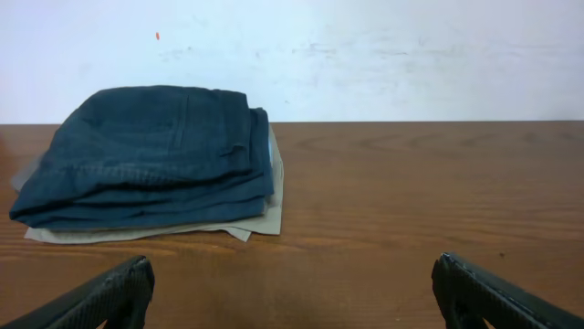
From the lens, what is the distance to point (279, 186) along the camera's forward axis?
15.12 inches

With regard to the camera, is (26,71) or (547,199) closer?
(547,199)

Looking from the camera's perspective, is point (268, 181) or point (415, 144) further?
point (415, 144)

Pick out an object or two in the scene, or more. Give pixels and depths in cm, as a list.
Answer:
- khaki shorts (156, 231): 32.5 cm

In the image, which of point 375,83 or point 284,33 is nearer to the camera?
point 284,33

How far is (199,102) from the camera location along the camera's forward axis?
43.8 cm

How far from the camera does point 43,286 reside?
0.274m

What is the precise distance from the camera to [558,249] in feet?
1.073

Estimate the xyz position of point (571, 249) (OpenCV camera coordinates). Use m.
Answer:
(0.311, 0.094, 0.329)

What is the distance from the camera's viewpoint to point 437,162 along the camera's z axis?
485 mm

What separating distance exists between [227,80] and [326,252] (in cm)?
37.9

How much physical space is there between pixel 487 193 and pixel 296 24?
0.403 m

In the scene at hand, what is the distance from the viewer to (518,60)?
56.8 centimetres

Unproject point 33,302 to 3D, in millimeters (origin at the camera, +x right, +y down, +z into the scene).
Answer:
(-231, 121, 260)

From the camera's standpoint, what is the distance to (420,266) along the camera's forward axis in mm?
303

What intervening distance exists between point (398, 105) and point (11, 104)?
749 mm

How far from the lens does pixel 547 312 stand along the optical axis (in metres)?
0.062

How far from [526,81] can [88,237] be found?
783 millimetres
